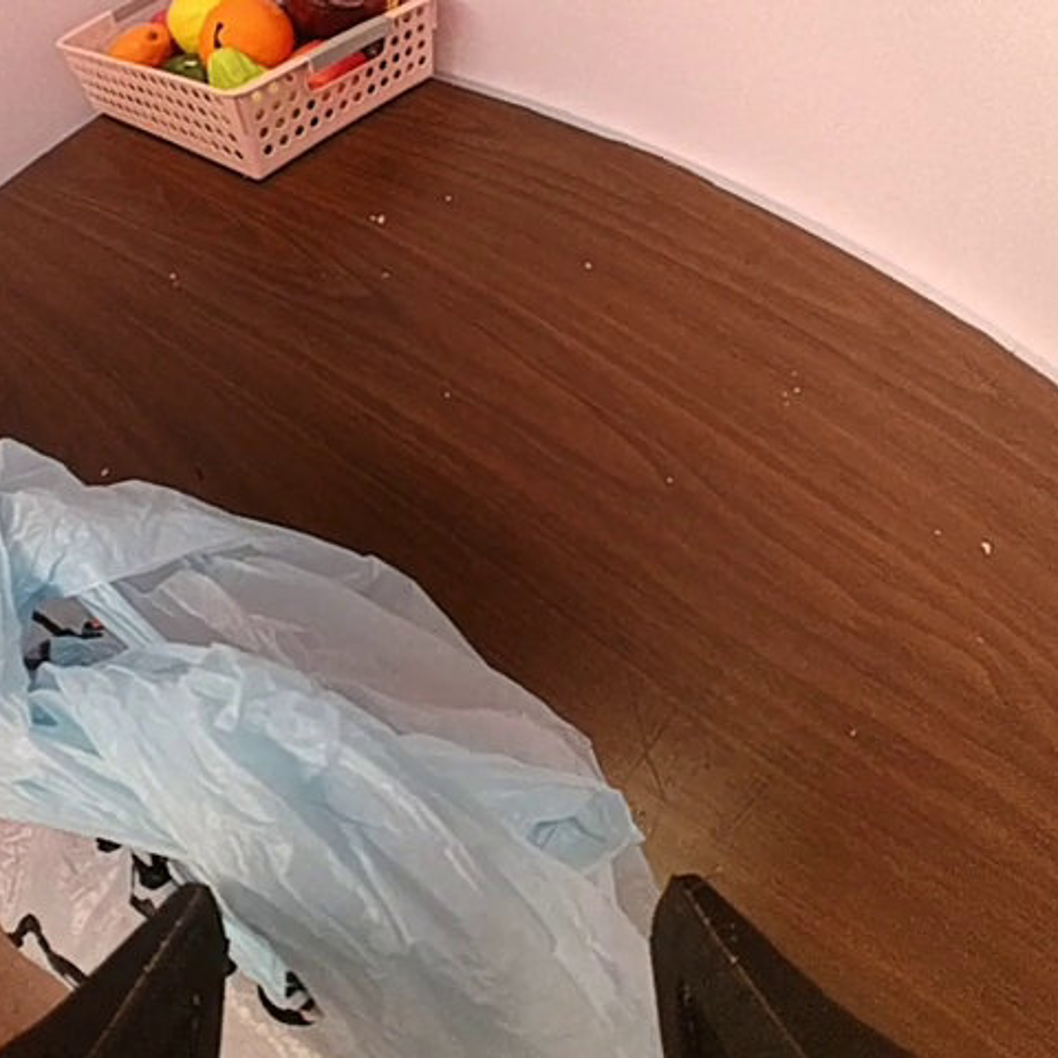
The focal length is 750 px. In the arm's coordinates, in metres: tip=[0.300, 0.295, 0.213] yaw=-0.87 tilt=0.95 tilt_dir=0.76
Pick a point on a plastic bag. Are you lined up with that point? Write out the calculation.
Plastic bag: at (281, 726)
Where the gripper would land if lowered straight down: (454, 924)
Offset right in the image ≈ -0.028 m
Offset up in the image ≈ 0.033 m
Image right, in the arm's axes = (cos(yaw), sin(yaw)) = (cos(-0.87), sin(-0.87)) = (0.645, -0.764)
Image up, in the arm's axes = (-sin(yaw), cos(yaw)) = (0.764, 0.645)
Move = offset right × image right + offset up × image up = -0.028 × (0.645, -0.764) + 0.033 × (0.764, 0.645) = (0.007, 0.043) m
Goal = tip + move = (0.300, 0.295) + (0.007, 0.043) = (0.307, 0.338) m
Length of the move = √(0.007² + 0.043²) = 0.044 m
Lined up (within 0.02 m)? 0.044 ≥ 0.02, so no
